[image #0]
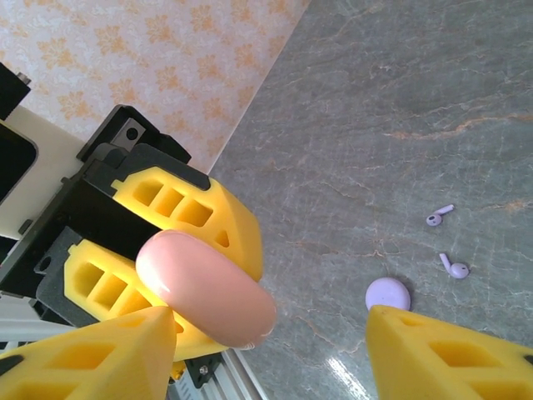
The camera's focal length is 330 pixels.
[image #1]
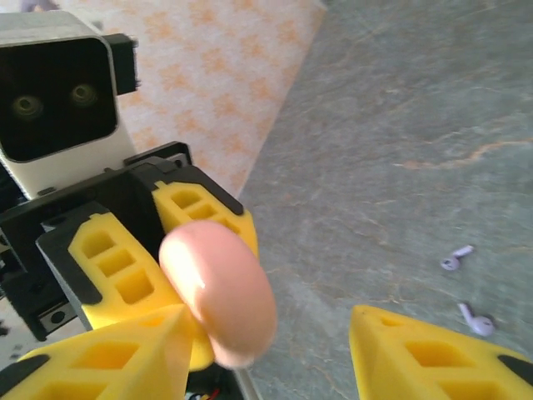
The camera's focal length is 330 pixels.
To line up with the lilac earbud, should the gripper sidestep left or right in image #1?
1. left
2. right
2.
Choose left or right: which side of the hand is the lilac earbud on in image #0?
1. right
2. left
1.
